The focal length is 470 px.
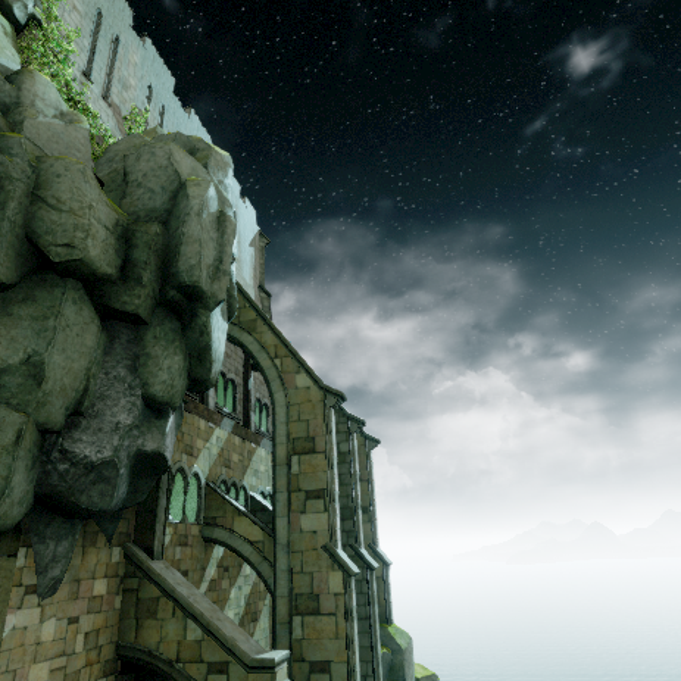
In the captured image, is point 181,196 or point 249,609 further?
point 249,609

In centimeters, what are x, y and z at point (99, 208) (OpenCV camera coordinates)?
(-567, -306, 1125)

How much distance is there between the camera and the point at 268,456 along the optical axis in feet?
80.3

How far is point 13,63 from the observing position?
1316cm

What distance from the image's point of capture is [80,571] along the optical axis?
11.3 metres

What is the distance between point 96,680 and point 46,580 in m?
3.26

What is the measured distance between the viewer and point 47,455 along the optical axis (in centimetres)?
1023

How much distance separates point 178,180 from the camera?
1393 cm

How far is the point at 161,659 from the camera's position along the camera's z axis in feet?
38.1

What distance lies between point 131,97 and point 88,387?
46.7 ft

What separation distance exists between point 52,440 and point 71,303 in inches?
123

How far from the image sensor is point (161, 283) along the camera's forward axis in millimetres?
12636

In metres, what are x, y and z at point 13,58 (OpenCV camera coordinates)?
(-8.90, -7.62, 13.29)

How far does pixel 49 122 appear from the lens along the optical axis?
1226 centimetres

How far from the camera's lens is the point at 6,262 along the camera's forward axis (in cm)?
1003

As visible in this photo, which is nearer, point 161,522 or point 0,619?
point 0,619

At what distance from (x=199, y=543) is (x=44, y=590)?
6929 mm

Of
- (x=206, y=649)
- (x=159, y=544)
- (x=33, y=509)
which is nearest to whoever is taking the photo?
(x=33, y=509)

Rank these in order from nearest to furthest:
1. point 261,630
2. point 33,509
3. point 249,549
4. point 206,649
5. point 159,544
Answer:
point 33,509 < point 206,649 < point 159,544 < point 249,549 < point 261,630

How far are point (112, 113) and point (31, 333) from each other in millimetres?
11785

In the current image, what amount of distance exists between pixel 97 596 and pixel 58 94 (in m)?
13.5

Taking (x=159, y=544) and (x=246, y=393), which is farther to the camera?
(x=246, y=393)

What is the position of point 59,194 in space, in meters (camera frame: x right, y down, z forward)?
(-6.27, -3.20, 10.69)
